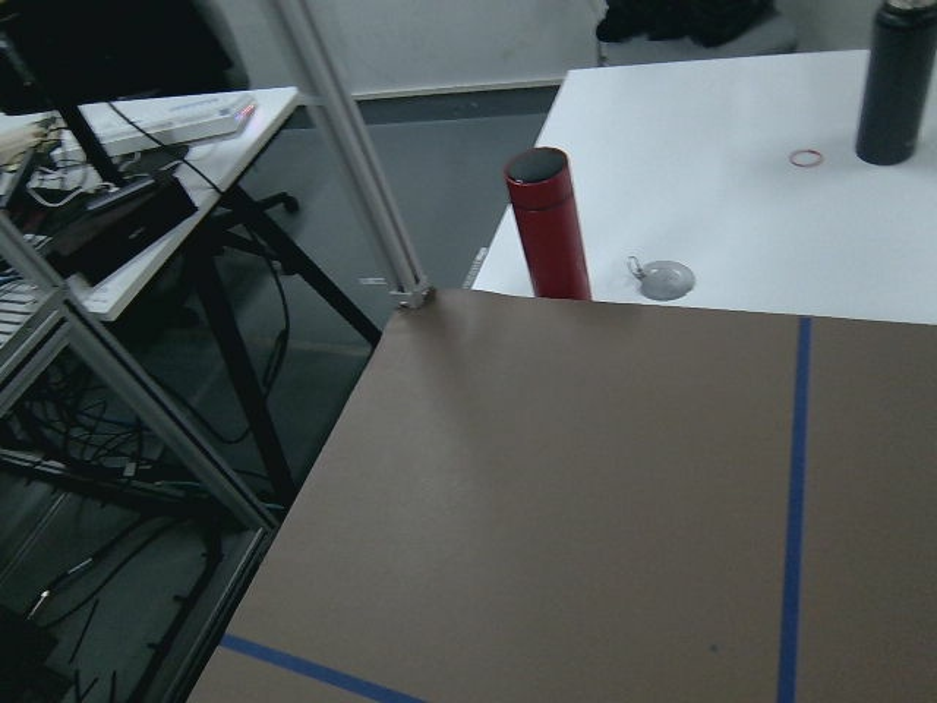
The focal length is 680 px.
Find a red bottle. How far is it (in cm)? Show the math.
Location: (548, 223)
Opposite edges: (533, 148), (558, 298)
Apparent size = sqrt((558 - 533)**2 + (298 - 148)**2) = 152 px
Actual size ~ 15.7 cm
Depth = focal length * actual size / apparent size = 680 * 15.7 / 152 = 70.2 cm
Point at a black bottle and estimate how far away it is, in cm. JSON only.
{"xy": [896, 81], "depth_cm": 72.0}
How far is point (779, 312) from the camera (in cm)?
66.8
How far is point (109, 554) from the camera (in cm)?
156.4
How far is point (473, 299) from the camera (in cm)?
75.1
